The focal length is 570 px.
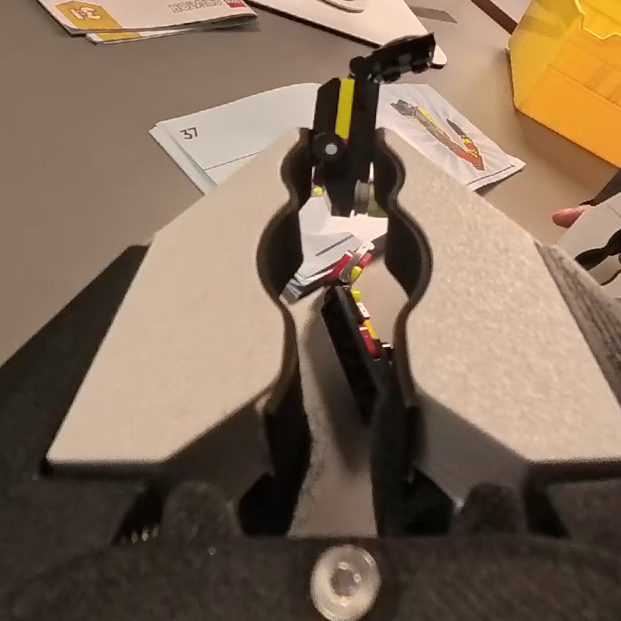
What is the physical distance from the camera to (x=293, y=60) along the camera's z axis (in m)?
0.35

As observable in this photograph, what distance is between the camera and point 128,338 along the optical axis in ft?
0.27

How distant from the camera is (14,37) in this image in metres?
0.25

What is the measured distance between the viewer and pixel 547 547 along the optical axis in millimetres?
57

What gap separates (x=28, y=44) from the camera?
0.820ft

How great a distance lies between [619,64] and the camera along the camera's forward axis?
0.43 m

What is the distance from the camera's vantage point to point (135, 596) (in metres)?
0.06

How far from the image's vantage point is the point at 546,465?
67mm
